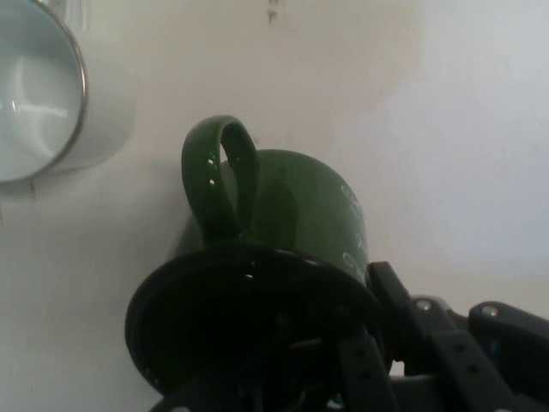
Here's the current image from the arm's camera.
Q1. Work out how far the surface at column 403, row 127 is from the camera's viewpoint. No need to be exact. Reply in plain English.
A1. It's 29 centimetres away.

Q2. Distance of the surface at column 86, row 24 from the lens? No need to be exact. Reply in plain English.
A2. 29 centimetres, roughly.

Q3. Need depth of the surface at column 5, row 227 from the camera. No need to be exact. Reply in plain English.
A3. Somewhere near 31 centimetres.

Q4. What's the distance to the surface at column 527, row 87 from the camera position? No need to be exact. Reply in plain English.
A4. Looks like 28 centimetres.

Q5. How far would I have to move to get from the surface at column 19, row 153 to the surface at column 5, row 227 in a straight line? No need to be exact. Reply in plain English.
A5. I get 5 centimetres.

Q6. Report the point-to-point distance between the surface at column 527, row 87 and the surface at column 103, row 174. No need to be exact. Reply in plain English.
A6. Close to 24 centimetres.

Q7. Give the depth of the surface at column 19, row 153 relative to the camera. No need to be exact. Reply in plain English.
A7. 29 centimetres, roughly.

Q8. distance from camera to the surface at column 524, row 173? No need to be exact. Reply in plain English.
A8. Around 28 centimetres.

